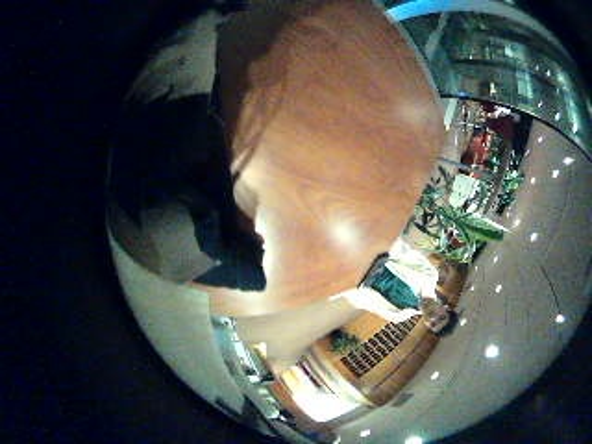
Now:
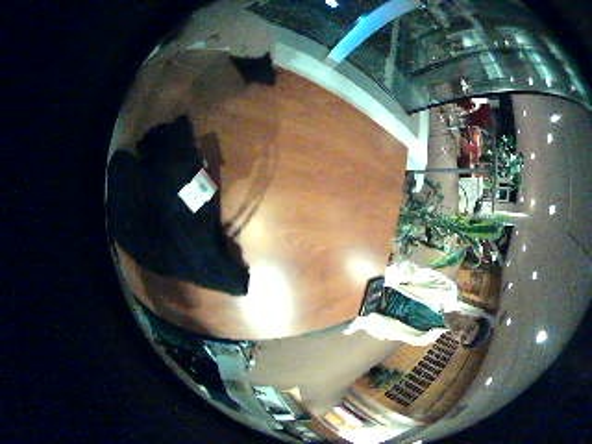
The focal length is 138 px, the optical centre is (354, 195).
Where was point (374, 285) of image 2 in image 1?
[380, 261]
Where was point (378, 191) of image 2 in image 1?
[415, 168]
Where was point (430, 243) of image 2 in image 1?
[423, 227]
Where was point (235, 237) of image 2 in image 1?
[251, 196]
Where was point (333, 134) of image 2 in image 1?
[399, 90]
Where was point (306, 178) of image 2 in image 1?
[361, 131]
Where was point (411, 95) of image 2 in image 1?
[447, 79]
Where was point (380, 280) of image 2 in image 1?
[386, 256]
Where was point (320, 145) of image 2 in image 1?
[386, 97]
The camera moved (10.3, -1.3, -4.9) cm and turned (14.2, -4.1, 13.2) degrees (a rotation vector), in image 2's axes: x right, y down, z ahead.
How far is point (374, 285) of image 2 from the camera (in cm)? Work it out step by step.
Match in image 1: (380, 261)
Lens distortion: too large to triangulate
Estimated depth ≈ 39.3 cm
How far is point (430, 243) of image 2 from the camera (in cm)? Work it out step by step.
Match in image 1: (423, 227)
Lens distortion: too large to triangulate
Estimated depth ≈ 85.5 cm
